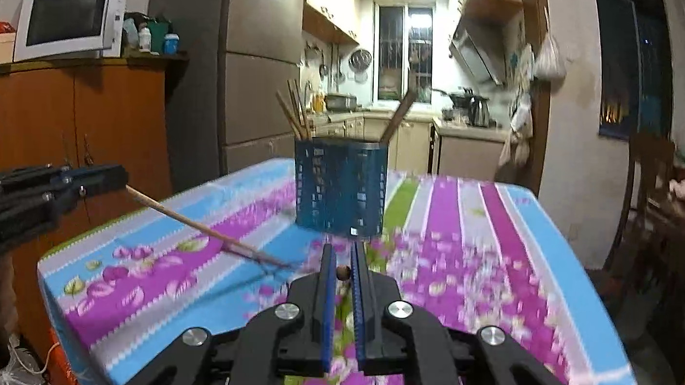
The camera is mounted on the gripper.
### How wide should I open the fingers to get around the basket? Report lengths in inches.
5.4

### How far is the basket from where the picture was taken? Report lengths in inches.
16.6

